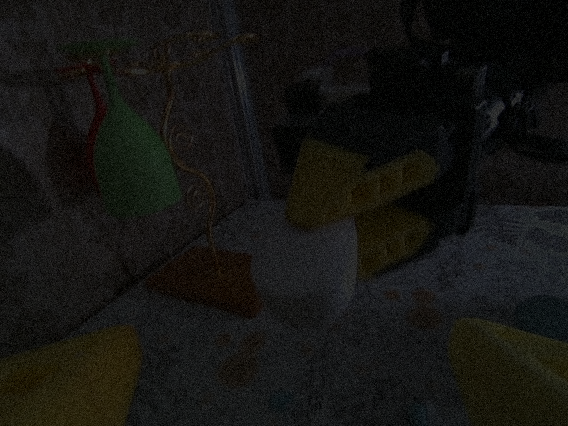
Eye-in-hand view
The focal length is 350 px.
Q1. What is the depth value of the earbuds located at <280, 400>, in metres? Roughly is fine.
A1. 0.32 m

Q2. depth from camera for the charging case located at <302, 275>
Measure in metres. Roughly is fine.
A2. 0.12 m

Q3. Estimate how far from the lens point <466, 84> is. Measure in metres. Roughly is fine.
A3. 0.15 m

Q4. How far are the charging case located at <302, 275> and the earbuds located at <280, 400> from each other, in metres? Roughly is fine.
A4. 0.24 m

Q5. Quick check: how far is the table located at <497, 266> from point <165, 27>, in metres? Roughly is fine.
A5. 0.68 m

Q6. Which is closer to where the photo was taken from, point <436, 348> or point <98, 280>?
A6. point <436, 348>

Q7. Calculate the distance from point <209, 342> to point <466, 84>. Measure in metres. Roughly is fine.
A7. 0.39 m

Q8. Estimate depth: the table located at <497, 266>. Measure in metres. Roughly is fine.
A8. 0.47 m

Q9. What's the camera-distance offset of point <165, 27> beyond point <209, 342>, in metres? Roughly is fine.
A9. 0.22 m

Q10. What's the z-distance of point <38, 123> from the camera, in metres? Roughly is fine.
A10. 0.45 m

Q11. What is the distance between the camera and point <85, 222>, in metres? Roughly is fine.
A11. 0.51 m

